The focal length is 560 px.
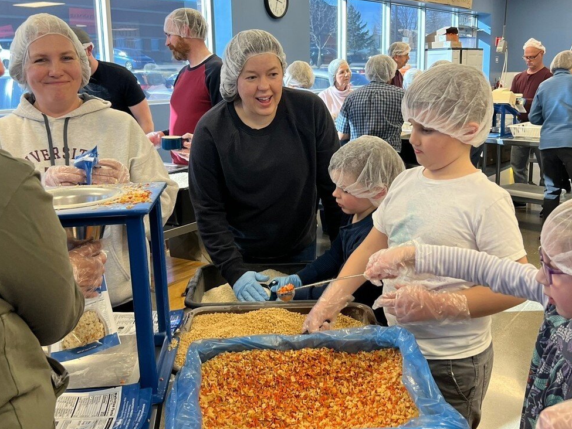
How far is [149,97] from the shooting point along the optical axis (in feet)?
17.7

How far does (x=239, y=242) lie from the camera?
6.59 feet

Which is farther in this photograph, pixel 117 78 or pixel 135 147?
pixel 117 78

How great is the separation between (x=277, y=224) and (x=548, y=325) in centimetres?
101

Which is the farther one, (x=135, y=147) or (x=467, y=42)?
(x=467, y=42)

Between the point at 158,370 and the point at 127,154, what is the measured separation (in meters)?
0.67

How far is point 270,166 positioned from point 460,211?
760 millimetres

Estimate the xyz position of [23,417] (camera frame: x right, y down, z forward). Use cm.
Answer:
(-34, 26, 74)

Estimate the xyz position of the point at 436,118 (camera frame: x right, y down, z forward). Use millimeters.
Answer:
(383, -244, 1411)

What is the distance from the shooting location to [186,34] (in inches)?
124

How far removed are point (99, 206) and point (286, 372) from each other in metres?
0.50

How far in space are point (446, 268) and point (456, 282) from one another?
13cm

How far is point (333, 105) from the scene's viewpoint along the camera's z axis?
5.44 meters

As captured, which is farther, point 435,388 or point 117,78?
point 117,78

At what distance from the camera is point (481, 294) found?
128cm

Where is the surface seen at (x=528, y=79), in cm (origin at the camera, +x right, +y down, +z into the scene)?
(260, -144, 594)

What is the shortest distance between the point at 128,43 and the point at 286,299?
13.7 feet

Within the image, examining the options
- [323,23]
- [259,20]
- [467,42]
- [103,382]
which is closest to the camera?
[103,382]

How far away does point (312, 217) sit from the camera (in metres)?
2.05

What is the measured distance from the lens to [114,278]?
141cm

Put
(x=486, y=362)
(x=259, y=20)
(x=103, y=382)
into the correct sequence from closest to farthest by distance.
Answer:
1. (x=103, y=382)
2. (x=486, y=362)
3. (x=259, y=20)

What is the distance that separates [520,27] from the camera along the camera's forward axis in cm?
1109

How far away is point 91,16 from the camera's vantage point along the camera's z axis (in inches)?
188
